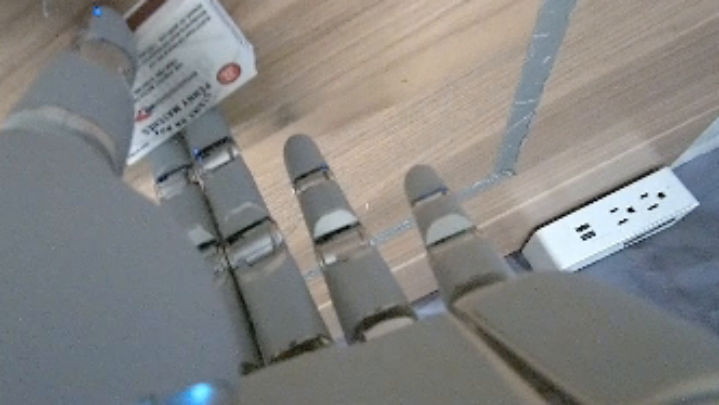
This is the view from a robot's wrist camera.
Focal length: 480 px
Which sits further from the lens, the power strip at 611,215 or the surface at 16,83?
power strip at 611,215
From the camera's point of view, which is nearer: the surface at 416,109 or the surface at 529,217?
surface at 416,109
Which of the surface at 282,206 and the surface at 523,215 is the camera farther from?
surface at 523,215
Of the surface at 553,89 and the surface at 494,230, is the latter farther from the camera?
Yep
